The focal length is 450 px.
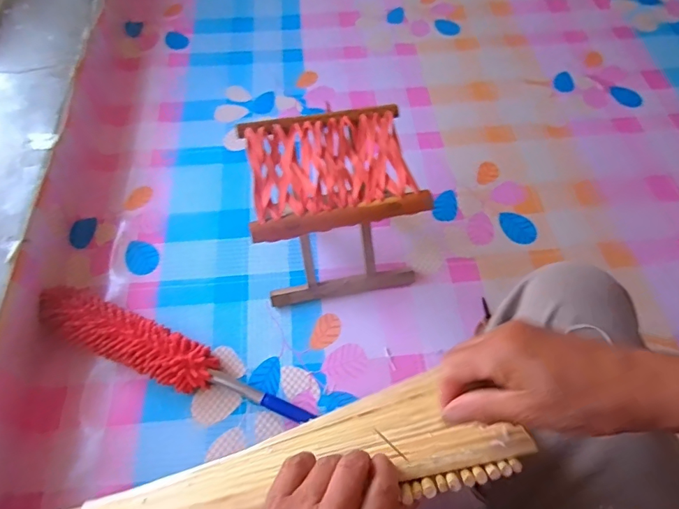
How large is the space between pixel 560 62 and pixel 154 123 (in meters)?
1.048

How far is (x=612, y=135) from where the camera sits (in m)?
1.039

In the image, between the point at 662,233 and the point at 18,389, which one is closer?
the point at 18,389

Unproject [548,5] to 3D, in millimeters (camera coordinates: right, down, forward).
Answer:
(596, -707, 1274)

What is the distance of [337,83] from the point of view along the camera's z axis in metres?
1.161

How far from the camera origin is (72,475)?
0.743 metres

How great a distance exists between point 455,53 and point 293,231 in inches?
33.00

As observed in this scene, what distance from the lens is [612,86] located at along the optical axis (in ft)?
3.697

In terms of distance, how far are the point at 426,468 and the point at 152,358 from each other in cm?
59.0

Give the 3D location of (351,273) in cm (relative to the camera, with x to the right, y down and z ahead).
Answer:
(2.3, 3.8, 91.2)

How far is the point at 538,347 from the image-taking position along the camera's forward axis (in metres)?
0.251

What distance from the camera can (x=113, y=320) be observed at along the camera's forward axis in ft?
2.531

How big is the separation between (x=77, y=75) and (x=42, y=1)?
266 mm

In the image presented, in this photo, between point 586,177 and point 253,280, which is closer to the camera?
point 253,280

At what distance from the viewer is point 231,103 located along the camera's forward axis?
1122mm

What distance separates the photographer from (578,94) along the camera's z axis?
3.730ft

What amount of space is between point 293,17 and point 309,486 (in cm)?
129.9

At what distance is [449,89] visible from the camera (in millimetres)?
1148

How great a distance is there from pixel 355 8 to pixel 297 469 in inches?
52.81

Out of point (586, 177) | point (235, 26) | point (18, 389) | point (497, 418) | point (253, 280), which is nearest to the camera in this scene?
point (497, 418)

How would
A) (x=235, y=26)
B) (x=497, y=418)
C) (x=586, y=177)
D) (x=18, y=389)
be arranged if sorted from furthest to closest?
(x=235, y=26)
(x=586, y=177)
(x=18, y=389)
(x=497, y=418)

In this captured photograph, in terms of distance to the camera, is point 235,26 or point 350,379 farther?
point 235,26

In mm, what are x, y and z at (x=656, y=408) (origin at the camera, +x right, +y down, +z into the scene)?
(162, 79, 228)
